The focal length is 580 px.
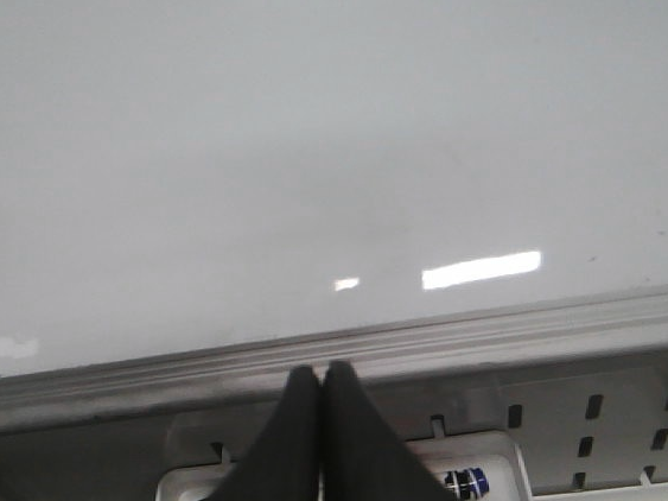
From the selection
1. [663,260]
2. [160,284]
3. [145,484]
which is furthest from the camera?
[145,484]

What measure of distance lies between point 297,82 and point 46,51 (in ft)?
0.298

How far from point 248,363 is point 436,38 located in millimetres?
127

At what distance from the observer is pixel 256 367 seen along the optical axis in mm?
198

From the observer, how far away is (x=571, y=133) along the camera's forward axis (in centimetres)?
19.1

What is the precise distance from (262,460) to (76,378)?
0.498ft

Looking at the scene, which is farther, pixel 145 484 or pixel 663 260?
pixel 145 484

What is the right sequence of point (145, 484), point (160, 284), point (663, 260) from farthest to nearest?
point (145, 484), point (160, 284), point (663, 260)

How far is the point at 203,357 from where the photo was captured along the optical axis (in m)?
0.201

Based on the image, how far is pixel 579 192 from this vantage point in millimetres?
190

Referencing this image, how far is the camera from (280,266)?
200 mm

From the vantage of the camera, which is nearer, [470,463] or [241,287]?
[241,287]

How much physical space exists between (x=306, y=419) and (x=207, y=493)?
27.3 cm

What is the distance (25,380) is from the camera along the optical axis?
0.684 ft

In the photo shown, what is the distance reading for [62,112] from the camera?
208 mm

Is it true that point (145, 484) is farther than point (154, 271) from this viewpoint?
Yes

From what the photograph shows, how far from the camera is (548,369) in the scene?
0.191m

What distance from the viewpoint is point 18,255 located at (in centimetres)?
21.0

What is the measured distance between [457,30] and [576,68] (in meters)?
0.040

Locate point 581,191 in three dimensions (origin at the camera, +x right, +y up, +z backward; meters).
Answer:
(0.080, 0.019, -0.190)

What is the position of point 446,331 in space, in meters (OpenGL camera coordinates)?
(0.037, -0.027, -0.191)

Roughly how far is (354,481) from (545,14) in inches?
6.84

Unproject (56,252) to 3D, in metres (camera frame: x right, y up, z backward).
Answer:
(-0.100, -0.001, -0.208)
